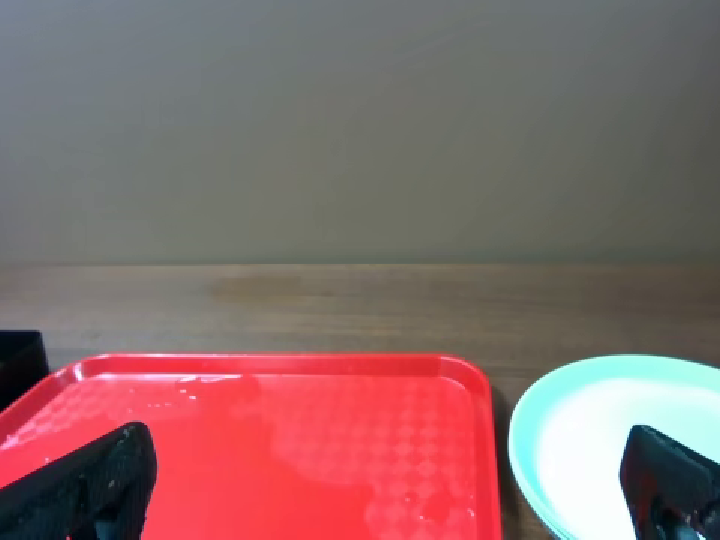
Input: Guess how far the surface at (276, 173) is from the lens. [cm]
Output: 65.0 cm.
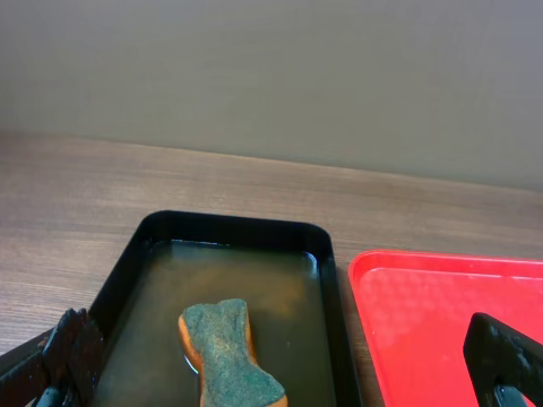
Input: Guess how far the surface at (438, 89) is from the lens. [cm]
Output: 55.1 cm.
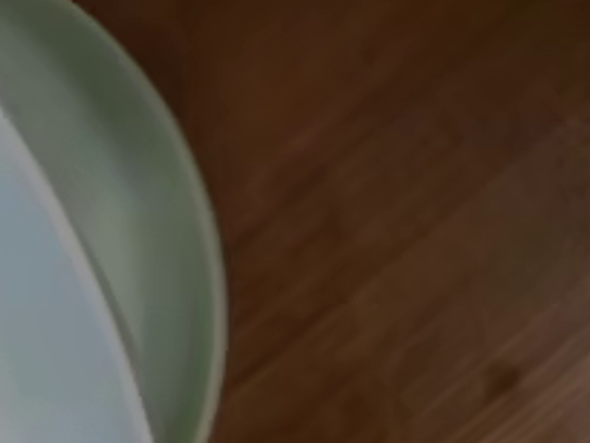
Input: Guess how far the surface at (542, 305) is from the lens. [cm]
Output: 24.8 cm.
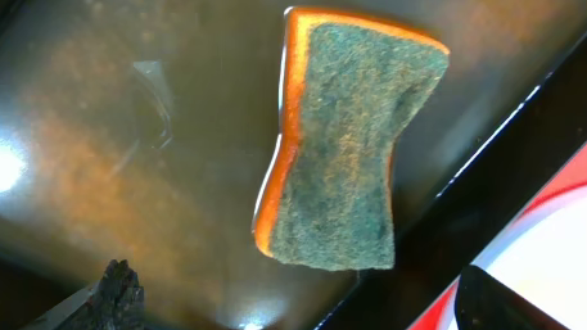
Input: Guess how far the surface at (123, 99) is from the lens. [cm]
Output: 15.2 cm.
